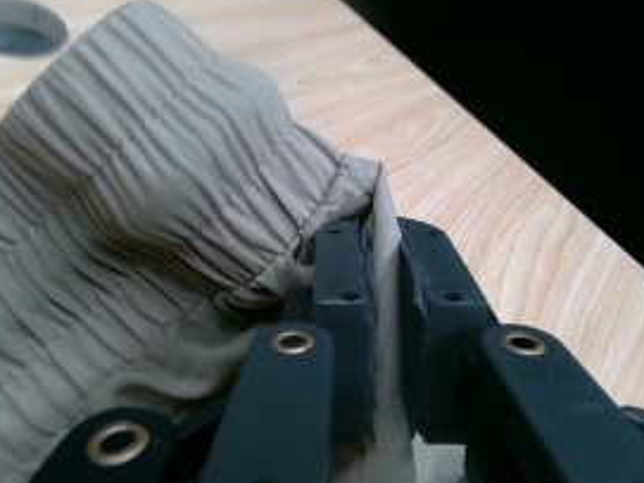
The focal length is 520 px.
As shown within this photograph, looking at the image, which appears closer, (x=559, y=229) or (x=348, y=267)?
(x=348, y=267)

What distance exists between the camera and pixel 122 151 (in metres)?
0.099

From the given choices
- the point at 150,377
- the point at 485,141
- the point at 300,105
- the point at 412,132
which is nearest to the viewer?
the point at 150,377

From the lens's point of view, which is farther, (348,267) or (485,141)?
(485,141)

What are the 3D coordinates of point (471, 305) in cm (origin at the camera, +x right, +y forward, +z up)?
(2.3, 7.9, -1.0)

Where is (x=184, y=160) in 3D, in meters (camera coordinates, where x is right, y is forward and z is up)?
(-0.027, 0.100, 0.016)

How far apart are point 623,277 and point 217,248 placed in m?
0.330

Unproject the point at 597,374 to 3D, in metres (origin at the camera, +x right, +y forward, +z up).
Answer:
(0.150, 0.280, -0.073)

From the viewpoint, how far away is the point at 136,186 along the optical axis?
9.9 cm

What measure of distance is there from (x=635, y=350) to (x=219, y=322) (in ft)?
0.927

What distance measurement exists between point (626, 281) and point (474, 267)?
132mm

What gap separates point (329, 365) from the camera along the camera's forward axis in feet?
0.219

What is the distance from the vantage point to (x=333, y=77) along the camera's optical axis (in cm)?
34.9

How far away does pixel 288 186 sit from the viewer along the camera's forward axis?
11.4cm

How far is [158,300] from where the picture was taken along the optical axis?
12.3 cm

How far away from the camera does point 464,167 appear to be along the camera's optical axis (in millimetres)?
347

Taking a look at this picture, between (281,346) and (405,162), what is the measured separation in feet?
0.874

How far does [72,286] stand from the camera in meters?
0.120

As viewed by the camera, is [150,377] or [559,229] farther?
[559,229]

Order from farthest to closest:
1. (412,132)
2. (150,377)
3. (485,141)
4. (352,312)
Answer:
(485,141) > (412,132) > (150,377) > (352,312)

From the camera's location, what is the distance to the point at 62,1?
0.285 metres

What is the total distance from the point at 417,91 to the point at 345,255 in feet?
1.046

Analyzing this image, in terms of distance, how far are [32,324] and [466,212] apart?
0.841 ft
